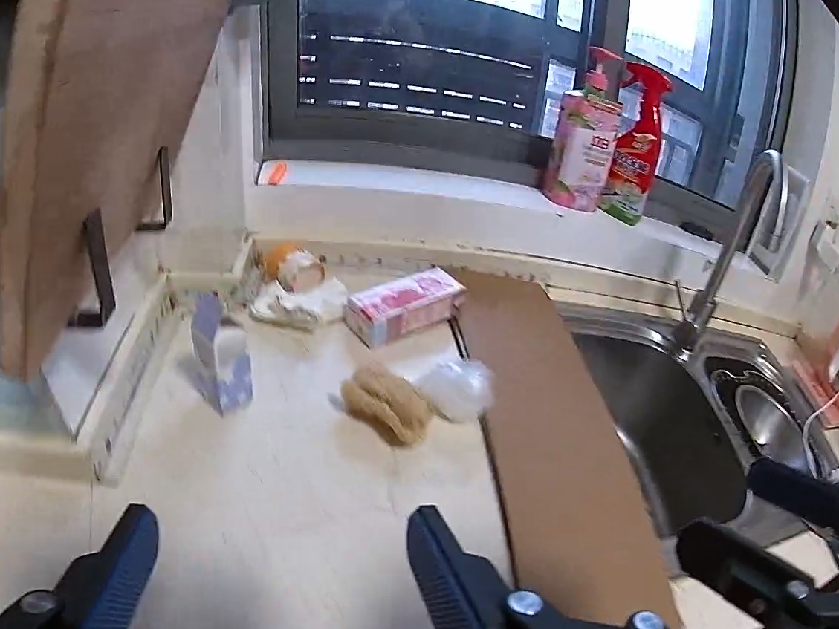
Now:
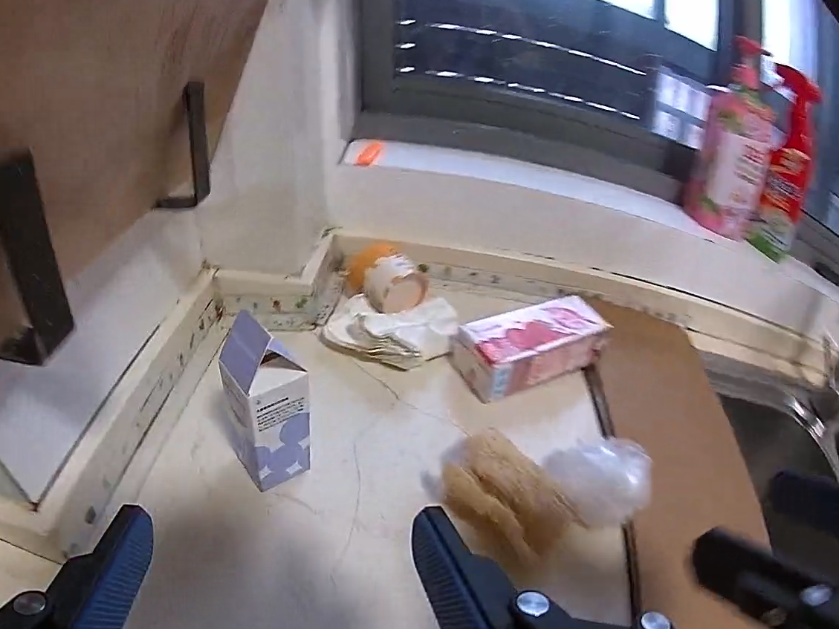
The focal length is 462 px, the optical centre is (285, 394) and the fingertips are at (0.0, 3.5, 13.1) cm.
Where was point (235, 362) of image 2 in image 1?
[204, 325]
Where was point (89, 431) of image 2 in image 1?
[101, 387]
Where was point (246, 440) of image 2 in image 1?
[210, 377]
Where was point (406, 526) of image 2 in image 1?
[321, 428]
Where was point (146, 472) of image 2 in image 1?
[139, 415]
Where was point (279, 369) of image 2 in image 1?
[231, 329]
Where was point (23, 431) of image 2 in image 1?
[66, 383]
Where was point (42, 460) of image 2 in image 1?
[77, 403]
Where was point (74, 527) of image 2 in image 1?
[100, 449]
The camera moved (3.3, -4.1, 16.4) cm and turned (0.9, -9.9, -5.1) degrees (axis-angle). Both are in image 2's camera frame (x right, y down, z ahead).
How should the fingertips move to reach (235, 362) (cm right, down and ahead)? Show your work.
Match in image 1: (204, 325)
Lens distortion: small
Corrected for the turn = (204, 325) rotated by (-0.9, 9.9, 5.1) degrees = (291, 330)
Parallax in x = 291 - 235 = 56 px
Pixels from centre = 291 - 285 = 6 px
Depth = (focal length * move right - pixels from centre * move ahead) / parallax = (462 * 3.3 - 6 * 16.4) / 56 = (1524.6 - 98.4) / 56 = 1426.2 / 56 = 25.5 cm
Right of the camera = (x - centre x) * depth / focal length = (235 - 285) * 25.5 / 462 = -2.8 cm
Down from the camera = (y - centre y) * depth / focal length = (362 - 394) * 25.5 / 462 = -1.8 cm
From the fingertips = (right, down, depth) - fingertips = (-2.8, -1.8, 25.5) - (0.0, 3.5, 13.1) = (-2.8, -5.3, 12.4) cm
Between the fingers? no
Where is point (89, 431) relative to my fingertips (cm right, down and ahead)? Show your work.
Match in image 1: (101, 387)
Lens distortion: small
Corrected for the turn = (101, 387) rotated by (-0.9, 9.9, 5.1) degrees = (189, 382)
Parallax in x = 189 - 89 = 100 px
Pixels from centre = 189 - 285 = -96 px
Depth = (focal length * move right - pixels from centre * move ahead) / parallax = (462 * 3.3 - (-96) * 16.4) / 100 = (1524.6 - (-1574.4)) / 100 = 3099 / 100 = 31.0 cm
Right of the camera ~ -14.0 cm
Down from the camera ~ 2.6 cm
From the fingertips = (right, down, depth) - fingertips = (-14.0, 2.6, 31.0) - (0.0, 3.5, 13.1) = (-14.0, -0.9, 17.9) cm
Between the fingers? no
